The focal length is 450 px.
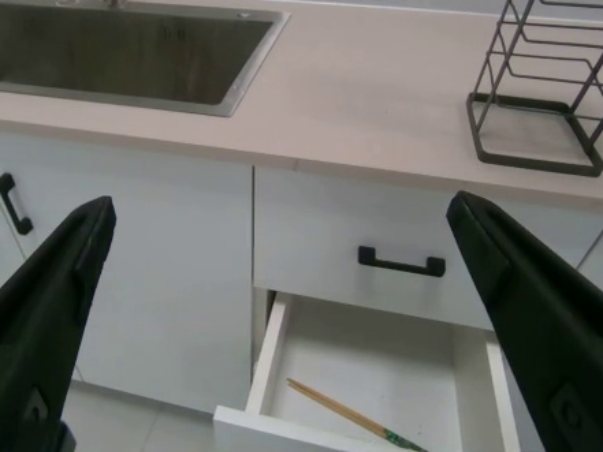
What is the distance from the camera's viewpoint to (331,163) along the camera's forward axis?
0.480 m

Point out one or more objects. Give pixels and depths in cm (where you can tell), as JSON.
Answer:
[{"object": "wire rack", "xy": [542, 108]}, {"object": "cabinets", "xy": [131, 258], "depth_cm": 64.8}, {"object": "open drawer", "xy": [270, 354], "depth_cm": 61.6}]

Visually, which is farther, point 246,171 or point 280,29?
point 280,29

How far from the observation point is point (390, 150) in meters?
0.507

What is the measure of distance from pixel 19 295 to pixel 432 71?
701mm

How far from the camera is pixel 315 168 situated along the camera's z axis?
486mm

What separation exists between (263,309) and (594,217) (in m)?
0.422

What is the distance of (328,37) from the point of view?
31.33 inches

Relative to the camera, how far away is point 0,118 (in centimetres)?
50.8

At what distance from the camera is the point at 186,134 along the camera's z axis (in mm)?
503

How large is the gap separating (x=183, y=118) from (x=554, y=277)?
495mm

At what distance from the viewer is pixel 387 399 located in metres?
0.730

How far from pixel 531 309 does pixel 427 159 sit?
417 mm

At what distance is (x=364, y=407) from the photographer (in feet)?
2.350

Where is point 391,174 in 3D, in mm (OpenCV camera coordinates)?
(91, -53, 480)

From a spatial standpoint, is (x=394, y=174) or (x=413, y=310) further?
(x=413, y=310)

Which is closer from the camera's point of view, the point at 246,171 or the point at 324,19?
the point at 246,171

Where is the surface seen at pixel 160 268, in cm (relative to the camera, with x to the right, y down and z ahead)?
(-20.9, 6.3, 65.1)
